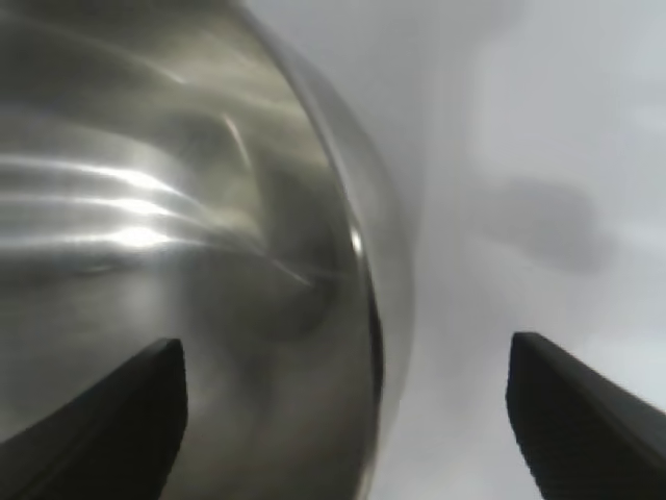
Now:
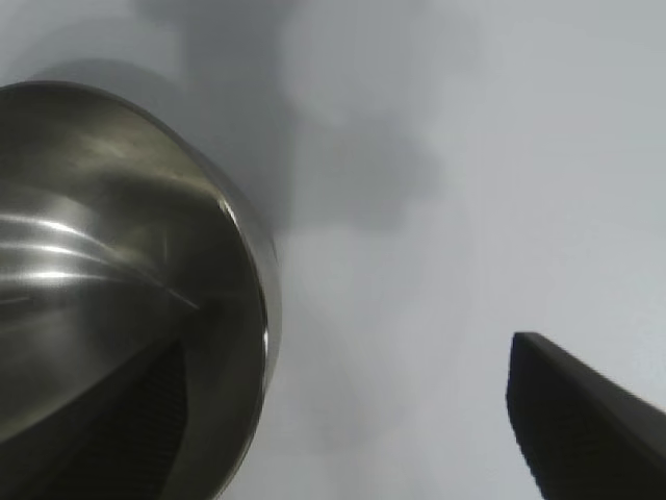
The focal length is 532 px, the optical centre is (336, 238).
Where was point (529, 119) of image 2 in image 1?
out of view
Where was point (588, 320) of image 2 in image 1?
out of view
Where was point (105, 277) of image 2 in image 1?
[203, 242]
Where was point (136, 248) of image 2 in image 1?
[235, 209]
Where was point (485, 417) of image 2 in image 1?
out of view
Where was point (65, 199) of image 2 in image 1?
[150, 149]
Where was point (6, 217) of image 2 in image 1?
[87, 167]
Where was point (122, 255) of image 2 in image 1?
[219, 217]
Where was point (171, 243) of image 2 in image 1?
[273, 198]
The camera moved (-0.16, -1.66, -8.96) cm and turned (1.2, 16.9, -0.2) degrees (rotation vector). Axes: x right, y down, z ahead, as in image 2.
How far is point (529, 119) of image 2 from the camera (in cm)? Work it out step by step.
Same point in image 1: out of view, so can't triangulate
Depth by eye ≈ 28.7 cm
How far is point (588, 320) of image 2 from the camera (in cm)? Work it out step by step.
Same point in image 1: out of view, so can't triangulate
Depth by eye ≈ 28.1 cm
